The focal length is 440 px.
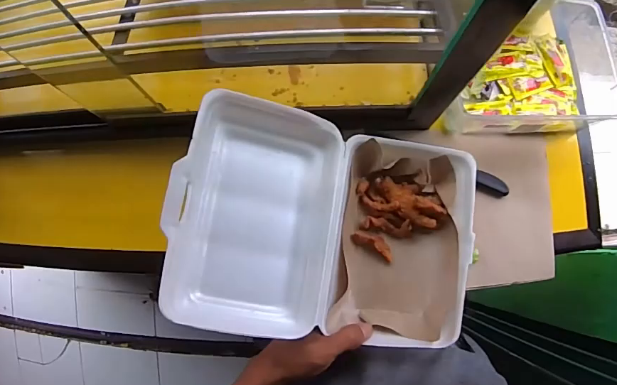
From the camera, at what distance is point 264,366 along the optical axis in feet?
1.229

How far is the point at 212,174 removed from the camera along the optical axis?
354 mm

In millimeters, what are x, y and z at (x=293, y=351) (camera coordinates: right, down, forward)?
(-13, 138, 362)

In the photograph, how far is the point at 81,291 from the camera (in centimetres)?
131.5

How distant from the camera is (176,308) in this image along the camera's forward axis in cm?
31.8

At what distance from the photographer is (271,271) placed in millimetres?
368

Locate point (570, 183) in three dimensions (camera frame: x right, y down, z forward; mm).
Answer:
(343, -5, 499)

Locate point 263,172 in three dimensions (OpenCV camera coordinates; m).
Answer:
(-0.039, -0.017, 0.381)

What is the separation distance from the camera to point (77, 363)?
4.284ft

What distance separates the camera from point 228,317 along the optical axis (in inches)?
13.32

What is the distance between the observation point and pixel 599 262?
610mm

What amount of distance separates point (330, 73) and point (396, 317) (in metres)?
0.280

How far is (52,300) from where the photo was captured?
4.333 ft
